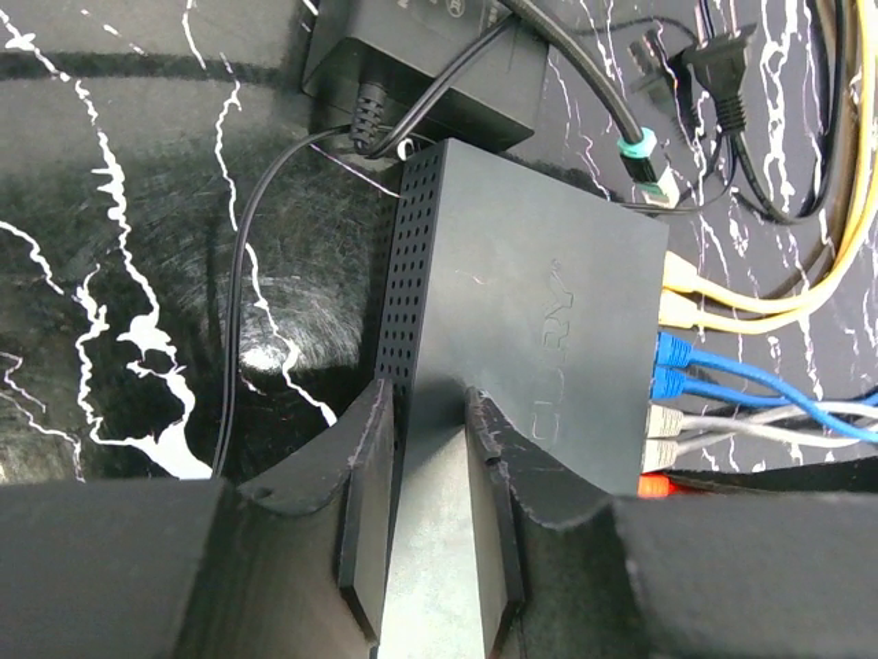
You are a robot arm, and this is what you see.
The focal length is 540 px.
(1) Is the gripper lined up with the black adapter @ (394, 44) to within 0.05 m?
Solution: no
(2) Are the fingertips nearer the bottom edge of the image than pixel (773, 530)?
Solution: no
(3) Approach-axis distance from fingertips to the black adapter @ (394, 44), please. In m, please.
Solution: 0.048
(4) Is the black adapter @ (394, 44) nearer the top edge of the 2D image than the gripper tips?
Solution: yes
